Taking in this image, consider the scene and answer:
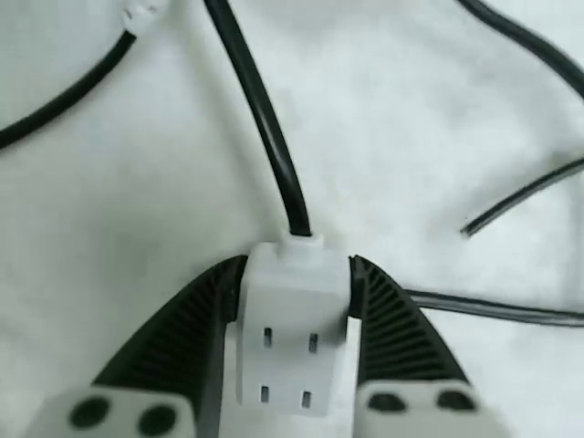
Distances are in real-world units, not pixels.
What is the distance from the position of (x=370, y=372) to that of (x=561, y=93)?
0.295 feet

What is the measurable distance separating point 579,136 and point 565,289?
5.2 centimetres

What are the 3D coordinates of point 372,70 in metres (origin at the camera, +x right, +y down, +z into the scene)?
(0.023, -0.039, 0.112)

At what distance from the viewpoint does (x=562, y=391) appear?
0.507 ft

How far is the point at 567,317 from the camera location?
137 millimetres

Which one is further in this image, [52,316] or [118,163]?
[52,316]

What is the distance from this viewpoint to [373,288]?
0.364 feet

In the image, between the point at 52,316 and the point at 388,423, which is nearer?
the point at 388,423

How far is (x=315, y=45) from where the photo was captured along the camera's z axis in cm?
11.1

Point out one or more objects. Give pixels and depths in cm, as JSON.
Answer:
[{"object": "outlet socket", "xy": [292, 347], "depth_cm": 11.7}]

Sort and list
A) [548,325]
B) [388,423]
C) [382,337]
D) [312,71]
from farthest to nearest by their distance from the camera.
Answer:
[548,325]
[312,71]
[382,337]
[388,423]

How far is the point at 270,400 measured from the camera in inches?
5.01

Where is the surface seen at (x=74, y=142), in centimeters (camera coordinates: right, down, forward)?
(-6.6, -2.2, 12.8)

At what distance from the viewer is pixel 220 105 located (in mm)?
120

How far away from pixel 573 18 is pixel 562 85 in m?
0.02

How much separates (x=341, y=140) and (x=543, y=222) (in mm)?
67

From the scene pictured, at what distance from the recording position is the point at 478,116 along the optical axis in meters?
0.12

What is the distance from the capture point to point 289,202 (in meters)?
0.11
